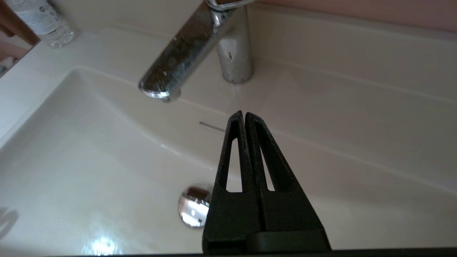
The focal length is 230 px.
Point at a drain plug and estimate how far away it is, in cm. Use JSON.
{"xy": [192, 205], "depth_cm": 36.2}
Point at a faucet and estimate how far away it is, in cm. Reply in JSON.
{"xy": [185, 54], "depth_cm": 23.6}
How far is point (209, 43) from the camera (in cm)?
24.3
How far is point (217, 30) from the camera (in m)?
0.253
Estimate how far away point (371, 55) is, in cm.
26.1
